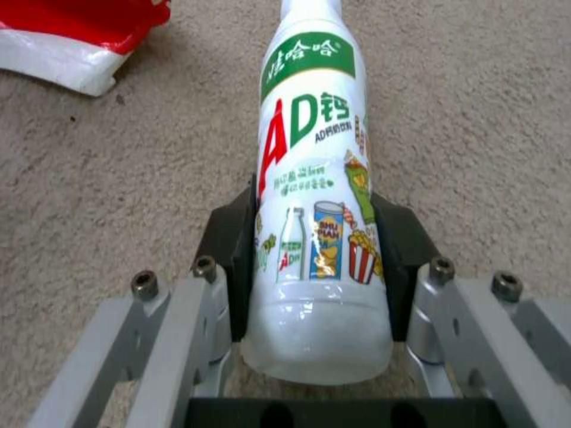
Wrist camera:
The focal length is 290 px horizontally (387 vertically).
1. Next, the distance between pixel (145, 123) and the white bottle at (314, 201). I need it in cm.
11.0 centimeters
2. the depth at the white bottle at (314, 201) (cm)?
9.5 centimeters
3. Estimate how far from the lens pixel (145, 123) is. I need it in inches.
6.1 inches
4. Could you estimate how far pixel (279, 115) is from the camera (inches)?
4.3 inches
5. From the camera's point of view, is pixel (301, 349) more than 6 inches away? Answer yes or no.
no
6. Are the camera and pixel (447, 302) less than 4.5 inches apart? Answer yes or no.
yes
